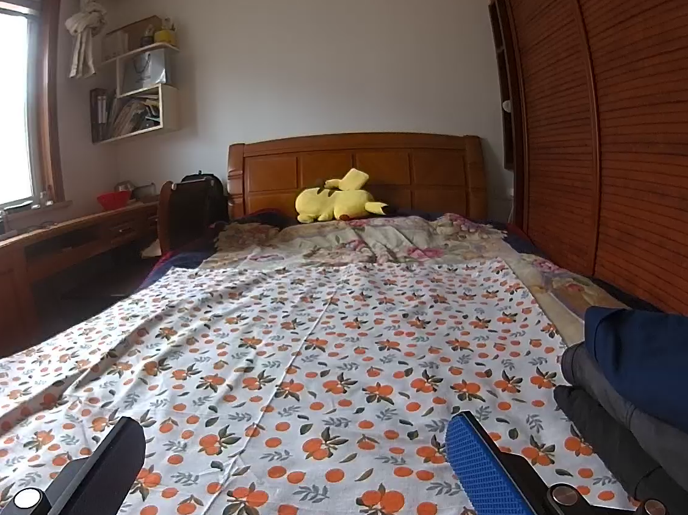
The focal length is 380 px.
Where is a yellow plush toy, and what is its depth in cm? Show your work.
Location: (342, 198)
Edge pixels: (295, 203), (366, 191)
Span in the image = √((366 - 295)² + (203 - 191)²) = 72 px
True span ≈ 37.5 cm
Distance = focal length × true span / span in the image = 380 × 37.5 / 72 = 197.9 cm
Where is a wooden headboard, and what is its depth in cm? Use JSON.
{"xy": [417, 171], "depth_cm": 190.7}
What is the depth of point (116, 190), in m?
2.261
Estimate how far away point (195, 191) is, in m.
1.659
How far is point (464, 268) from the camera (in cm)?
112.3
